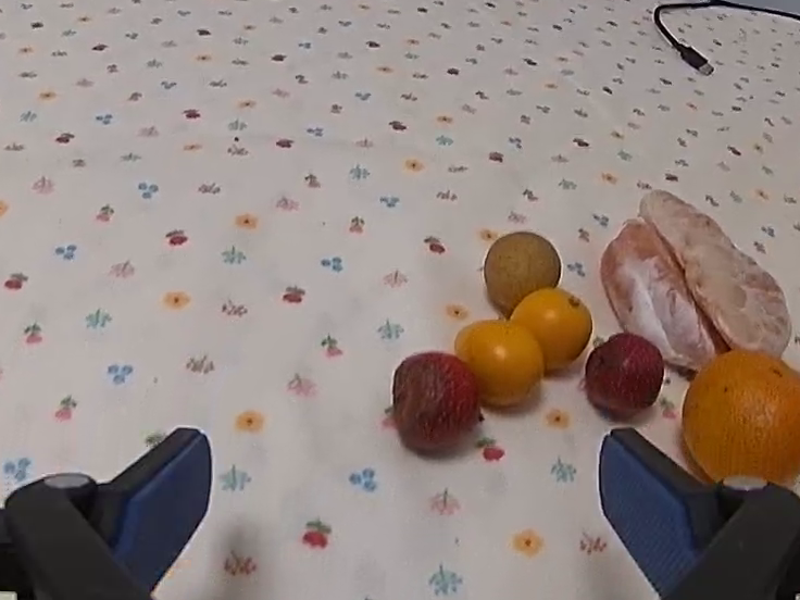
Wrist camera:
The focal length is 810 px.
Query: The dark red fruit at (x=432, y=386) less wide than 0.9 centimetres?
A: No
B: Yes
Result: A
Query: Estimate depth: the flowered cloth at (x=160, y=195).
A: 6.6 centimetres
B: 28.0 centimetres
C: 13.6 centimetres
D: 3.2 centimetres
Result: B
